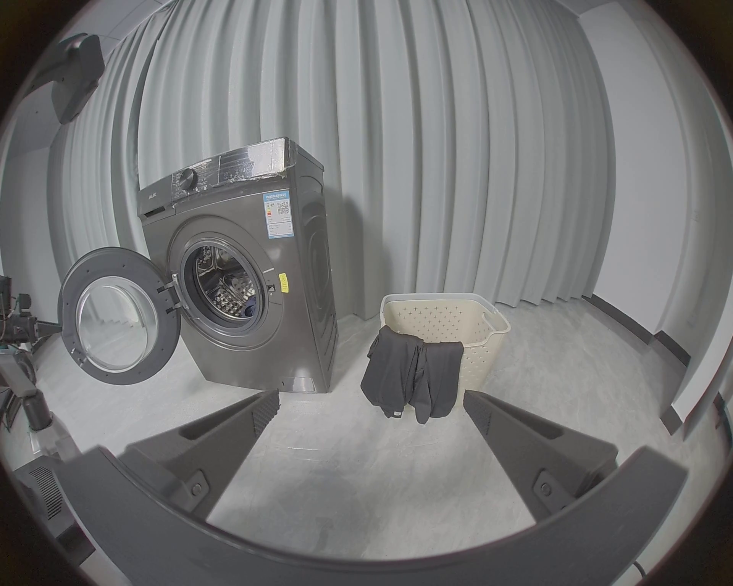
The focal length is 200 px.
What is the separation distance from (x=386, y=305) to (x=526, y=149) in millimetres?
1200

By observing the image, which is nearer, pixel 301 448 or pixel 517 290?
pixel 301 448

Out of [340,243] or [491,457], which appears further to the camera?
[340,243]

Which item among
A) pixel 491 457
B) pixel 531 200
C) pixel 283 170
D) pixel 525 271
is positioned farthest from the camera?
pixel 525 271

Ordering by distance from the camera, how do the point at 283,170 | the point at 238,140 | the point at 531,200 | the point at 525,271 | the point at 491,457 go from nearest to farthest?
the point at 283,170 < the point at 491,457 < the point at 238,140 < the point at 531,200 < the point at 525,271

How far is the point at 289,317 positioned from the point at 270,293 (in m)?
0.091

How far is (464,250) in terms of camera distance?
1059mm

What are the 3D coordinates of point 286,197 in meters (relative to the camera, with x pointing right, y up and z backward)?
(-0.190, 0.223, -0.418)

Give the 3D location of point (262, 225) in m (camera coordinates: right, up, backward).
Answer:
(-0.261, 0.167, -0.443)

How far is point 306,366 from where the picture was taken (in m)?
0.648

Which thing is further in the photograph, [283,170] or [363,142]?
[363,142]

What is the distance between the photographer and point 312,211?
577 millimetres

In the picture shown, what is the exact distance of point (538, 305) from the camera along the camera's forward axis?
4.248 ft

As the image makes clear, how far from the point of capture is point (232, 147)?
754mm

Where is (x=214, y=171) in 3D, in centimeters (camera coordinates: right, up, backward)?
(-38.3, 30.5, -37.2)

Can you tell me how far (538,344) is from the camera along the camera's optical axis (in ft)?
2.969

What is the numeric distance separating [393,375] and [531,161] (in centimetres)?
134.4

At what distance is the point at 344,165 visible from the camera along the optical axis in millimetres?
859

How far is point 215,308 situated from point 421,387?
0.759m

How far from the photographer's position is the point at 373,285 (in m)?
1.144

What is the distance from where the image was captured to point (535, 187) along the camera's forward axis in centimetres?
86.8

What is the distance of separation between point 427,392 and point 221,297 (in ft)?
2.739

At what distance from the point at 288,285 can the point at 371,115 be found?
88.4cm
